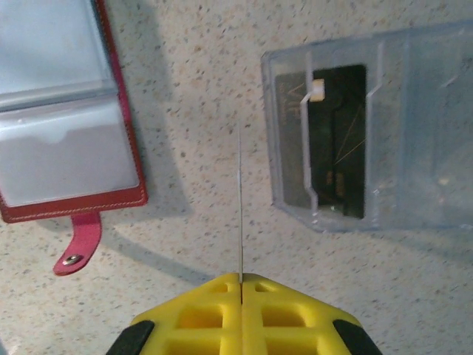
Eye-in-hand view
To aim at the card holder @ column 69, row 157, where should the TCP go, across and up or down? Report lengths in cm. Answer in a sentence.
Shift it 11.2 centimetres left and 0.3 centimetres up.
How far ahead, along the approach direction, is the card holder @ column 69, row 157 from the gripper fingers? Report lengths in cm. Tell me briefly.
About 10.7 centimetres, forward only.
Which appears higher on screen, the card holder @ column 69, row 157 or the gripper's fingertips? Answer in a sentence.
The card holder @ column 69, row 157 is higher in the 2D image.
